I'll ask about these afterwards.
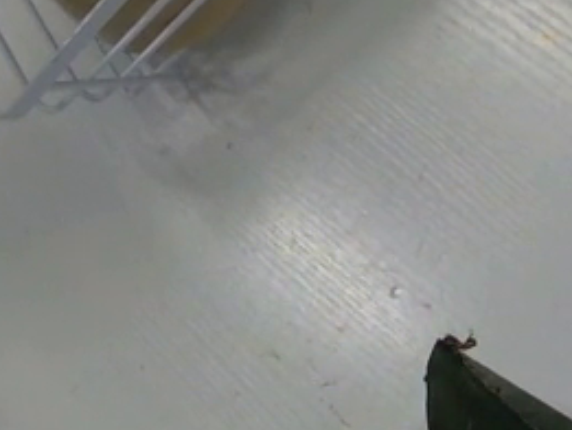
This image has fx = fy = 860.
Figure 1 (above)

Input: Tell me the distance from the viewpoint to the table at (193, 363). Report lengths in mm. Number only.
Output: 434
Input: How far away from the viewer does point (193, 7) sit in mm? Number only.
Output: 360
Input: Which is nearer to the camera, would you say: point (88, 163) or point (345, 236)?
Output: point (345, 236)
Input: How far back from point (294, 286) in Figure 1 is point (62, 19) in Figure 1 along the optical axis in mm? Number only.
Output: 64
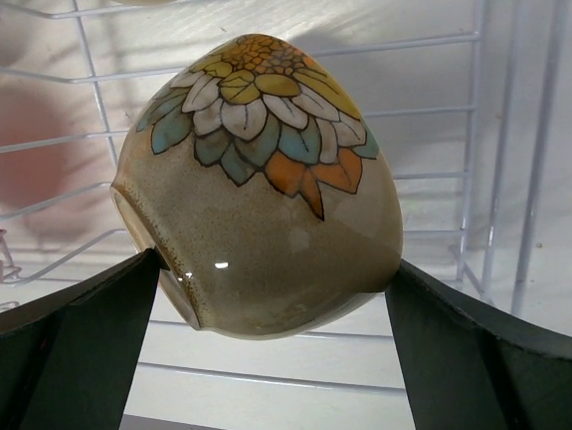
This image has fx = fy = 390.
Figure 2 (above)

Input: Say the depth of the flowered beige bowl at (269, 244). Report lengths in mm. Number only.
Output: 103
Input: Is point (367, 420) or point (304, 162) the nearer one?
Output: point (304, 162)
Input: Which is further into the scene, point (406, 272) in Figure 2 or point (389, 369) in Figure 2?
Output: point (389, 369) in Figure 2
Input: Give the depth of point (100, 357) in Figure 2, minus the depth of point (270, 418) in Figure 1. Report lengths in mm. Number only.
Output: -311
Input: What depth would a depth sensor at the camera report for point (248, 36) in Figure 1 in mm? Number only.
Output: 419
